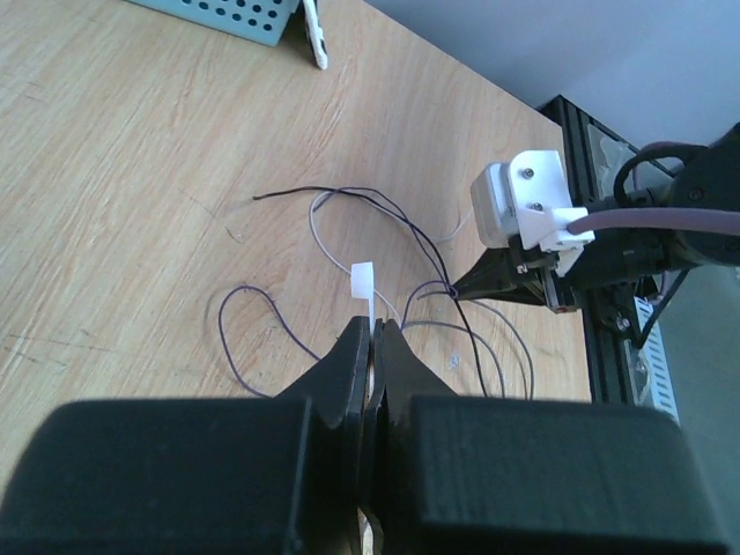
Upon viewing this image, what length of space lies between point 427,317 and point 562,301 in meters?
0.14

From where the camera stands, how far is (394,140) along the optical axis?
1.572 feet

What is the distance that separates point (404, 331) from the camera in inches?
14.82

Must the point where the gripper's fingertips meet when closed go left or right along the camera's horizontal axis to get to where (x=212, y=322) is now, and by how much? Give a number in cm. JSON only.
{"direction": "left", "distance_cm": 10.0}

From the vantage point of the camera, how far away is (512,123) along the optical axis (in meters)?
0.61

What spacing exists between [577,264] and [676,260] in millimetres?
56

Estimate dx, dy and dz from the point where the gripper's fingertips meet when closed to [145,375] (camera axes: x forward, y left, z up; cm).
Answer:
(12.2, 13.0, -4.0)

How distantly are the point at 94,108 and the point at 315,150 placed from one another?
0.579 ft

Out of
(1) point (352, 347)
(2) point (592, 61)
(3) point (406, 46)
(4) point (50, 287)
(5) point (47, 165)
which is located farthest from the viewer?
(2) point (592, 61)

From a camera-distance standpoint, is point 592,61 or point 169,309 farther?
point 592,61

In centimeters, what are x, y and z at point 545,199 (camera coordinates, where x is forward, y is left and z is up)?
(23.4, -9.1, 4.1)

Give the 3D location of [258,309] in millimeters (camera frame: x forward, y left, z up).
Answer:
(324, 80, -22)

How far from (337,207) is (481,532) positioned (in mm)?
382

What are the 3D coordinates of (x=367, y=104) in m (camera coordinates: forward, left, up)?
(0.484, 0.003, 0.186)

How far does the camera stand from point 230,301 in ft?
1.04

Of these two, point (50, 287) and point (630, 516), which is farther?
point (50, 287)

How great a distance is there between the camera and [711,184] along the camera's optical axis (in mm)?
201

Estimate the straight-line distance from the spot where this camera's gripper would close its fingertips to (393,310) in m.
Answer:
0.23

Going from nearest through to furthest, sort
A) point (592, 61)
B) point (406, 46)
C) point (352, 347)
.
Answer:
point (352, 347)
point (406, 46)
point (592, 61)

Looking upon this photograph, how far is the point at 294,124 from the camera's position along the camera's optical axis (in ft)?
1.38

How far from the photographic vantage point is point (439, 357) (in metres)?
0.38

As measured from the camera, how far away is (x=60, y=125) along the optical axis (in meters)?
0.31

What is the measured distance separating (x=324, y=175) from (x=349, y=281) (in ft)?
0.35

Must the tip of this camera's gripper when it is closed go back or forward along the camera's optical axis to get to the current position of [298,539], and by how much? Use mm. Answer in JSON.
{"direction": "back", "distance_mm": 115}

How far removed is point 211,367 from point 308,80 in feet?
1.01

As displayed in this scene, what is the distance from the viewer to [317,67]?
472 millimetres
